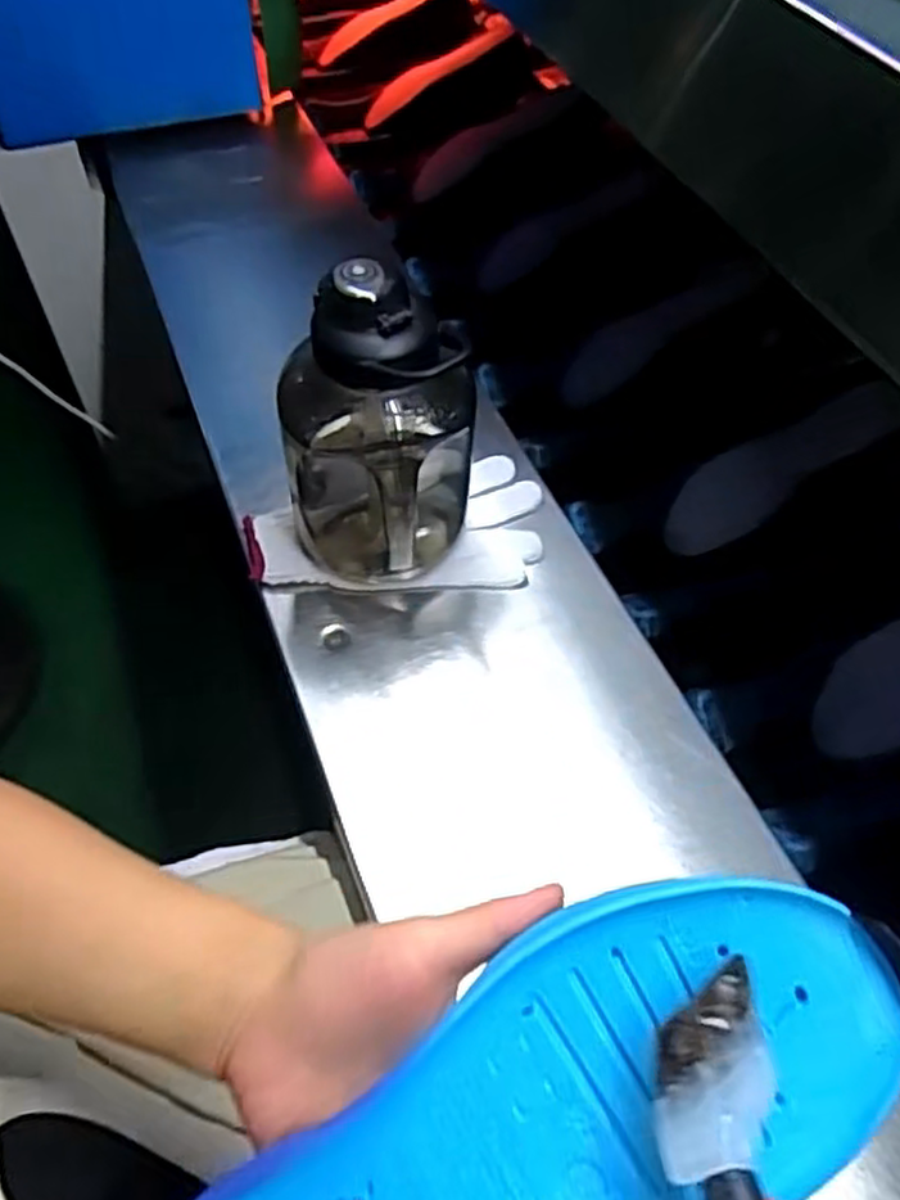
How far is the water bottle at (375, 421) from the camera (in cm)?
59.0
